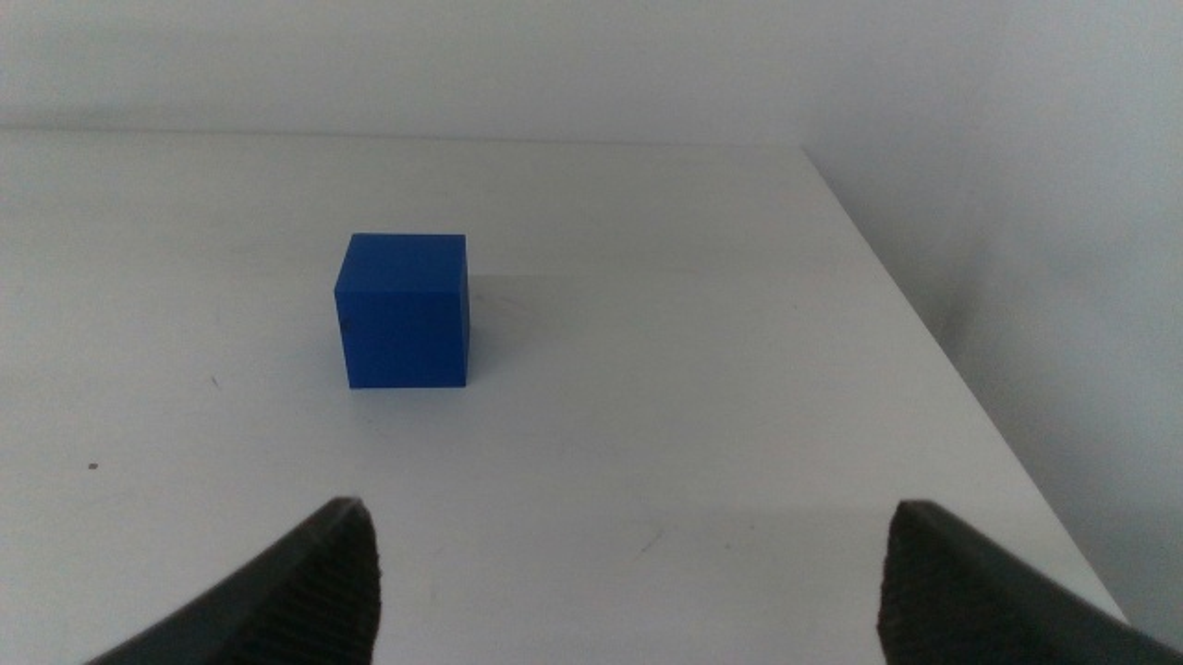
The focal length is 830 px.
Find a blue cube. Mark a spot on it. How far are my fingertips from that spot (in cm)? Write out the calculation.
Where the fingertips would meet: pixel (638, 553), depth ≈ 11.9 cm
Blue cube: pixel (402, 309), depth ≈ 35.6 cm
Ahead = object depth - fingertip depth = 35.6 - 11.9 = 23.7 cm
Right of the fingertips ≈ -8.8 cm
Down from the fingertips ≈ -4.1 cm
Straight-line distance = √(ahead² + right² + down²) = √(23.7² + (-8.8)² + (-4.1)²) = 25.6 cm
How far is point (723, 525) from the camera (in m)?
0.322
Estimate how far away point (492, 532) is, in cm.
31.3
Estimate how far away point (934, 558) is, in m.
0.102
